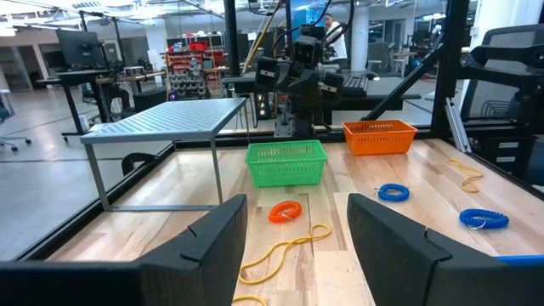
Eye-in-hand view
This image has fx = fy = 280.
How far is the grey perforated stand at (182, 120) from where the fingertips are in centimetres? Digits only.
=> 42.4
